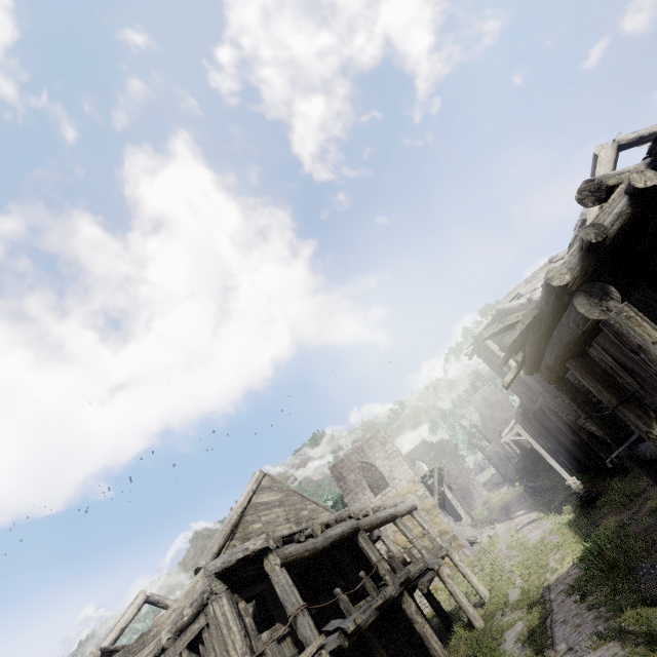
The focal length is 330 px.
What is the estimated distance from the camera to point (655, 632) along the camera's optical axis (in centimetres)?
576

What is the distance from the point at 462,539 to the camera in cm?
2481

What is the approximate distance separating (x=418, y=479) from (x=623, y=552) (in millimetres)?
18654

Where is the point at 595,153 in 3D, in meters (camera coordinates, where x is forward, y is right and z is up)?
(10.44, 8.50, 5.56)

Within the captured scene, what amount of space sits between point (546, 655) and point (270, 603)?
7120 millimetres

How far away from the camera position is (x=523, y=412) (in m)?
26.1

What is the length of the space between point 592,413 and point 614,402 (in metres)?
2.18

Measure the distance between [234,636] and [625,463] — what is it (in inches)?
855

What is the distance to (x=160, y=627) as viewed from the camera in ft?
31.8

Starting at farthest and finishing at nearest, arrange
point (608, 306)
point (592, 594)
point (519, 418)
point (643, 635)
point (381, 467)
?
point (519, 418)
point (381, 467)
point (592, 594)
point (643, 635)
point (608, 306)

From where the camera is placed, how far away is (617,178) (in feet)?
17.1

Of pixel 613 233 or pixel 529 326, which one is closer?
pixel 613 233

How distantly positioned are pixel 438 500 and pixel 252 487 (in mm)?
18254

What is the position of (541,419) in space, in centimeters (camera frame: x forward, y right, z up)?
(2481, 1609, -686)

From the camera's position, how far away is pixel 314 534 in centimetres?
1017

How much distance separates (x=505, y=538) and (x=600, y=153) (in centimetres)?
2301

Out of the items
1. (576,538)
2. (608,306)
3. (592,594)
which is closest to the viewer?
(608,306)

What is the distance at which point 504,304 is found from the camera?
21.3 m

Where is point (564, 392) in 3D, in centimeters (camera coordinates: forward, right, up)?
(812, 583, -159)

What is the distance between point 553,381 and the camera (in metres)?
8.09

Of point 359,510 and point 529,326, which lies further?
point 359,510

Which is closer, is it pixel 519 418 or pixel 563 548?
pixel 563 548

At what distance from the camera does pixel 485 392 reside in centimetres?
4909
